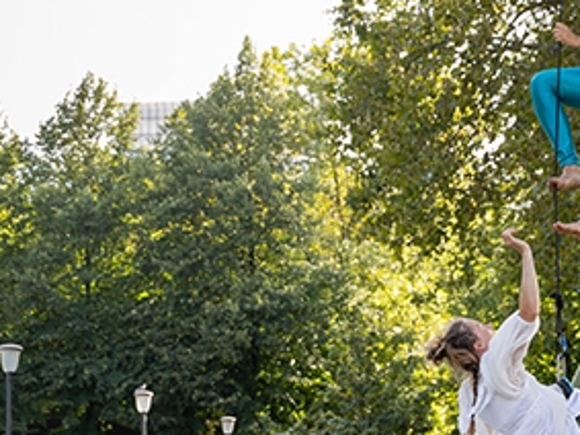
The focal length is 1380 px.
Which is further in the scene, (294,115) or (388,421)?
(294,115)

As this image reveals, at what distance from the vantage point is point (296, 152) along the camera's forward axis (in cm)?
4424

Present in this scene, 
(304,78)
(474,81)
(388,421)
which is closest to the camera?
(474,81)

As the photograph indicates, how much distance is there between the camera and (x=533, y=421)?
6092 millimetres

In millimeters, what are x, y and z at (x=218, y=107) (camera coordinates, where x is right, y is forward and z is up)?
(-2293, 44326, 3514)

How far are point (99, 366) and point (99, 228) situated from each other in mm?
4487

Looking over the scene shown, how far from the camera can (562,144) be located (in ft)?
22.1

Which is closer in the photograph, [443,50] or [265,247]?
[443,50]

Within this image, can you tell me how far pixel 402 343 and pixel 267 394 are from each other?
34.8 feet

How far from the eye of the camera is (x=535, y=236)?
1770cm

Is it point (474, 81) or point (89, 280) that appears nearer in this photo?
point (474, 81)

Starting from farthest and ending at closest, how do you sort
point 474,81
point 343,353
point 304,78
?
point 304,78
point 343,353
point 474,81

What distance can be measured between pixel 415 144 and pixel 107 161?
2950 cm

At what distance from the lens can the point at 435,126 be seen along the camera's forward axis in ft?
58.9

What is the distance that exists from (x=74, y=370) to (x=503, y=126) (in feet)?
85.3

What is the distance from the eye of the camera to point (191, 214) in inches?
1664

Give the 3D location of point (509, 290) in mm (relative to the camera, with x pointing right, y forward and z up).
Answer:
(3740, 23355, -1241)

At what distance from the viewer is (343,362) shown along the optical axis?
2895 centimetres

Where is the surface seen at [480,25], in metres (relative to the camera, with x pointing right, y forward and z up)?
(2.42, 17.46, 2.44)

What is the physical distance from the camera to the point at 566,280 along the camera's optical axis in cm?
1854

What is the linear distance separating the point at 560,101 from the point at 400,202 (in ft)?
39.6

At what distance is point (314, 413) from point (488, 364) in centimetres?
2038

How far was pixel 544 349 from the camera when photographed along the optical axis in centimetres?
2135
